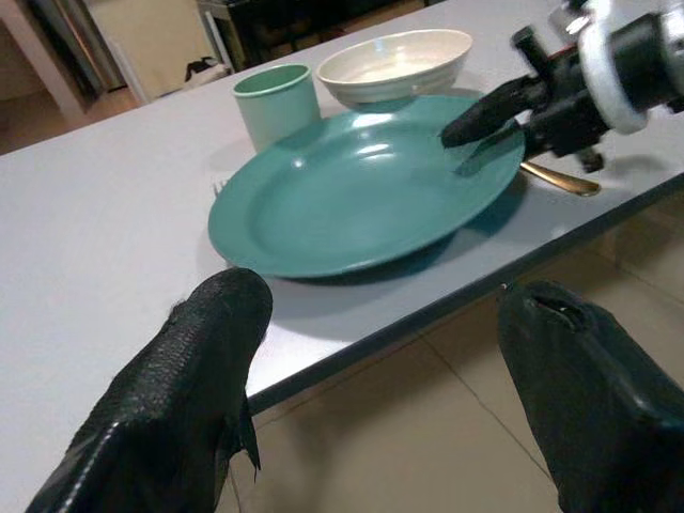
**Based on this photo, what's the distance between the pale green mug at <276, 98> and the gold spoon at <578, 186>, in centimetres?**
24.8

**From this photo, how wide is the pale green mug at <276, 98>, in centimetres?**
6.9

